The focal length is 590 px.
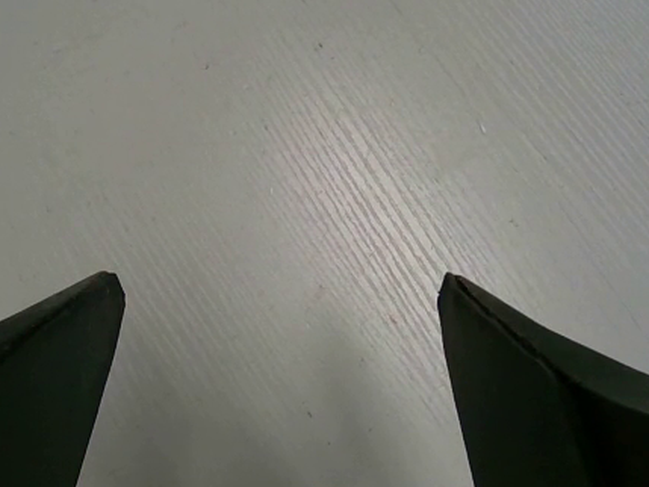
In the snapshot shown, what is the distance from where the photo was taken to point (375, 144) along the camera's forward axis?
0.266 meters

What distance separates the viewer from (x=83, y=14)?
0.274 meters

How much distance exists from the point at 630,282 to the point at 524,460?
0.190 meters

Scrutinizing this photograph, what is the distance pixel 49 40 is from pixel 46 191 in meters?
0.074

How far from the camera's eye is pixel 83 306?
125mm

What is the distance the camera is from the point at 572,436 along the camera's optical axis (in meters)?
0.081

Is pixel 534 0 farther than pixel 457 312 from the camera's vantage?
Yes

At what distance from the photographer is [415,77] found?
0.889 feet

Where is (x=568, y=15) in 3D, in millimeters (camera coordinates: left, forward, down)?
(-114, 276, -107)

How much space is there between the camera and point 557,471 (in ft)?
0.281

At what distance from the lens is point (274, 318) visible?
25.4 centimetres

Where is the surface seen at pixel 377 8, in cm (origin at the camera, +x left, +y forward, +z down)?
(-2.5, 27.6, -11.1)

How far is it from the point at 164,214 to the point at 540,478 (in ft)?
0.671

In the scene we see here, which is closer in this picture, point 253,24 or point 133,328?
point 133,328

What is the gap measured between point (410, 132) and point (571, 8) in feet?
0.323

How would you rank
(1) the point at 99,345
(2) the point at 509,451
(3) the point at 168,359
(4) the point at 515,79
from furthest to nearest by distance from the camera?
1. (4) the point at 515,79
2. (3) the point at 168,359
3. (1) the point at 99,345
4. (2) the point at 509,451

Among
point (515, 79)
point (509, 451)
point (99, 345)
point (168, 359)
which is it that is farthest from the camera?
point (515, 79)

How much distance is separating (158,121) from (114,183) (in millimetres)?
35

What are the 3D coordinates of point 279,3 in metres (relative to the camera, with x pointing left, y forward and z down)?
(0.022, 0.276, -0.114)

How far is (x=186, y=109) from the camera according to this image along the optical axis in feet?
0.878

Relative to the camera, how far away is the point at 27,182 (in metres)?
0.262

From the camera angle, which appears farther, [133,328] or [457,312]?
[133,328]

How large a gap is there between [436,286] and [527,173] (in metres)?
0.066
